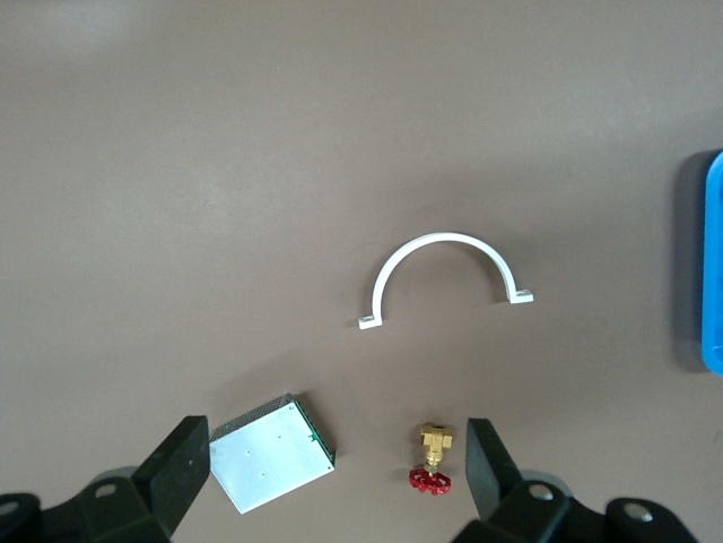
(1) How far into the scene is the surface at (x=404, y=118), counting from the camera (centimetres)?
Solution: 47.6cm
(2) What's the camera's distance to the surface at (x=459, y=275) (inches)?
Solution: 20.0in
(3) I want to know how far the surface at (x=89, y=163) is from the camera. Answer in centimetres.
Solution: 47.8cm
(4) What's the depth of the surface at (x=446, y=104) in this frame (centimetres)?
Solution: 47.4cm
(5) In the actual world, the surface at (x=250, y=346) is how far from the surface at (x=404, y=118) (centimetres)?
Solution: 31.6cm
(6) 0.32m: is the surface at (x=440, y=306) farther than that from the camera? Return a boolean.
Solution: true
